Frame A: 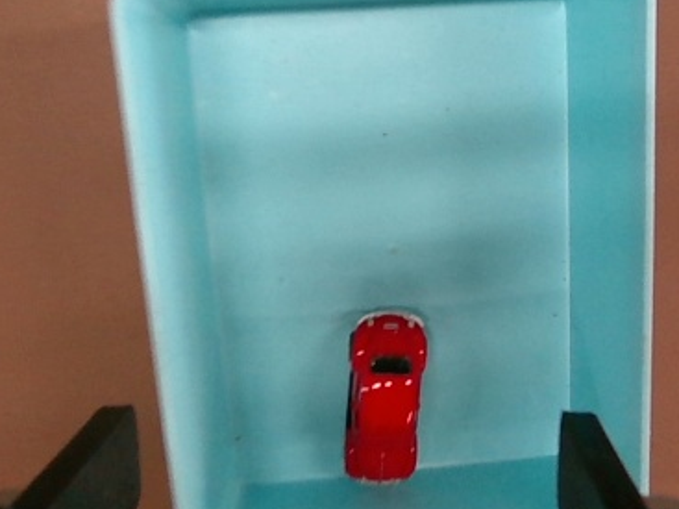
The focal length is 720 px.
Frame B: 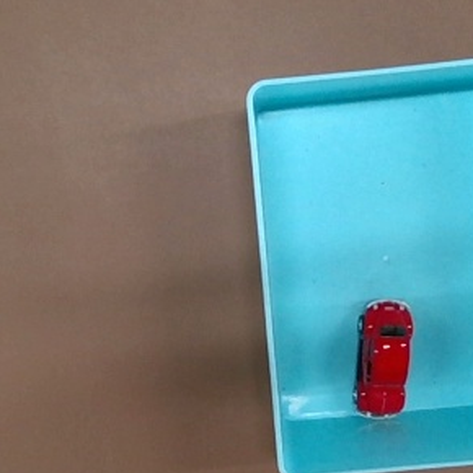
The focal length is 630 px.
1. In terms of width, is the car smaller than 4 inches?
yes
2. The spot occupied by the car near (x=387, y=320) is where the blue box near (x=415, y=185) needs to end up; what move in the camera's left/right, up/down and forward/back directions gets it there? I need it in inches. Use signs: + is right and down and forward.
(-1.0, +4.8, -0.1)
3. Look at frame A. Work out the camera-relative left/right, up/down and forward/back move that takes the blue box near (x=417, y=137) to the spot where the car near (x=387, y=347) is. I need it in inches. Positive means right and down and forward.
(-0.7, +4.8, -0.3)
